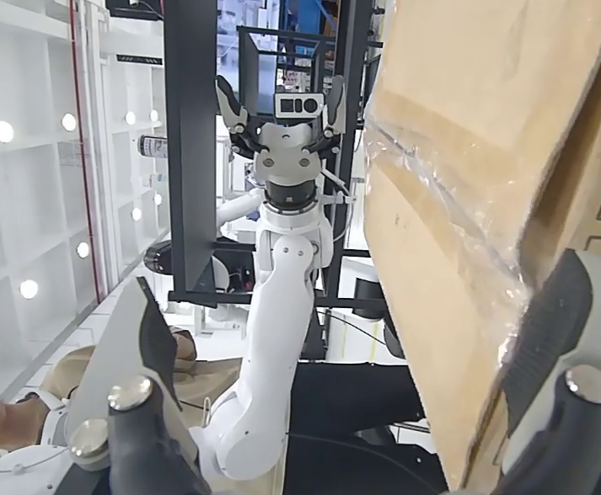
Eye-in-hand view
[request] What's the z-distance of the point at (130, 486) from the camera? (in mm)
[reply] 71 millimeters.
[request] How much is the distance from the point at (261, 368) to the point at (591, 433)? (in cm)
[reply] 52.5 centimeters.
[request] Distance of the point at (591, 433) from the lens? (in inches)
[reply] 2.3 inches.
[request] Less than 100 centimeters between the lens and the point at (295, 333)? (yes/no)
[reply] Yes.
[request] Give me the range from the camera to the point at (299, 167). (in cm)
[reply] 45.5 centimeters.
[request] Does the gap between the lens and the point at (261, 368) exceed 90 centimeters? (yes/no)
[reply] No.
